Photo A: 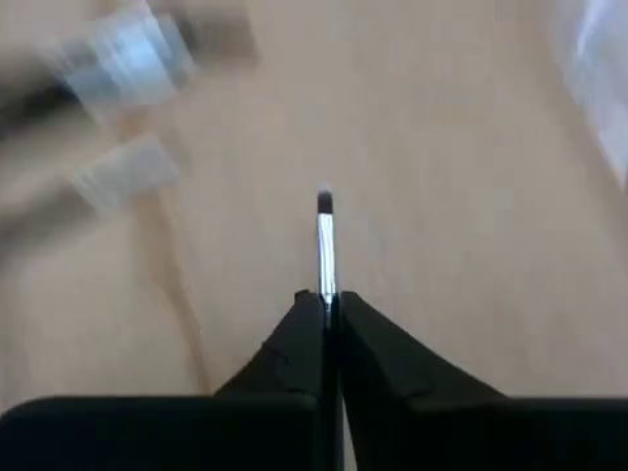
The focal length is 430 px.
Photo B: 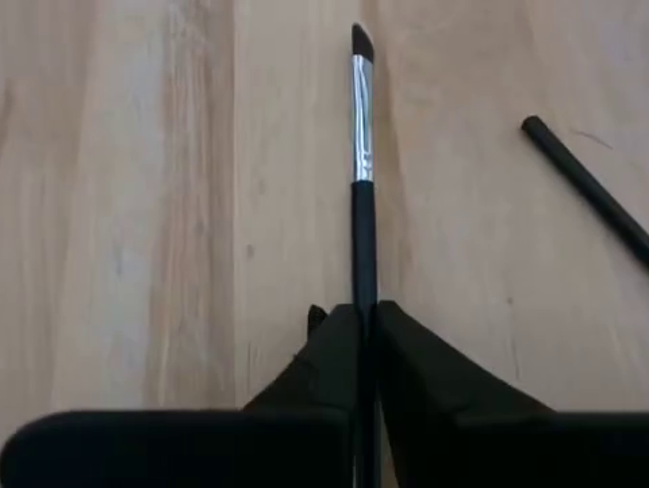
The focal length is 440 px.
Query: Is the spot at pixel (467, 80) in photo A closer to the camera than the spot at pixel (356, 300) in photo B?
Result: No
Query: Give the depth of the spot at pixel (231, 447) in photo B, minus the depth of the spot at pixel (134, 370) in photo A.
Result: -8.8 cm
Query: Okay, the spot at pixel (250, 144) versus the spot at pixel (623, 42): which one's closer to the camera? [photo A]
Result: The spot at pixel (250, 144)
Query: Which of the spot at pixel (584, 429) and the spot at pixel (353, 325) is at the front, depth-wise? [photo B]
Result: The spot at pixel (584, 429)
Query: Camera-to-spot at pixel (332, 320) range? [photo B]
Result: Approx. 7.2 cm
